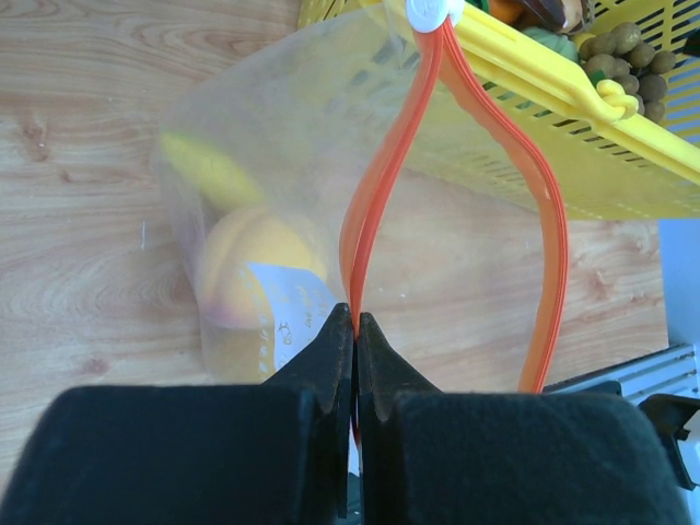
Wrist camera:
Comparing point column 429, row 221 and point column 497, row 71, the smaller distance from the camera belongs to point column 497, row 71.
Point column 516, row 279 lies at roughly 51.6 cm from the camera.
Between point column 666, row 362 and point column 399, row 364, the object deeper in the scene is point column 666, row 362.
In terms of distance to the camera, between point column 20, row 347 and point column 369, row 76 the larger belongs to point column 20, row 347.
